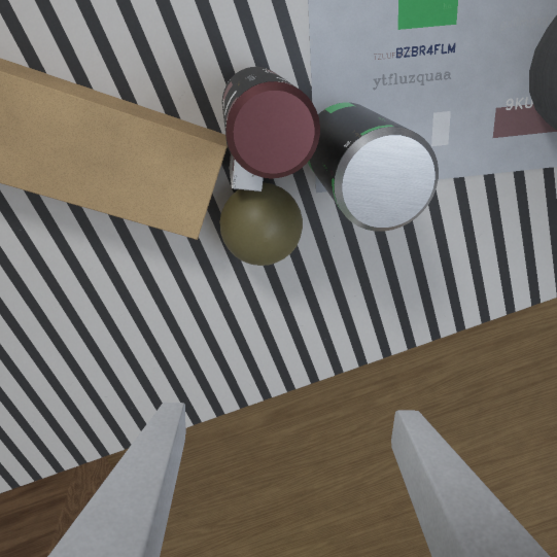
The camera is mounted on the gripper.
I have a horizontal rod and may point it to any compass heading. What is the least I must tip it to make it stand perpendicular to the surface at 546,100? 0 degrees
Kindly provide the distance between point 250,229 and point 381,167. 11.3 cm
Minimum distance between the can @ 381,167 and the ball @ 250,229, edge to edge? 2.5 cm
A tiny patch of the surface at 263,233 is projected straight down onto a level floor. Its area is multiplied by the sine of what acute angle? 81 degrees
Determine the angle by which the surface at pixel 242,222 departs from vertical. 52 degrees
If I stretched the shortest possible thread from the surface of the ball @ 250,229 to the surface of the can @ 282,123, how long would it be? 3.1 cm
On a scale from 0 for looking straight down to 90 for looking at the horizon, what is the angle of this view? 27 degrees
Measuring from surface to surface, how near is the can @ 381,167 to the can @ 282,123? 2.0 cm
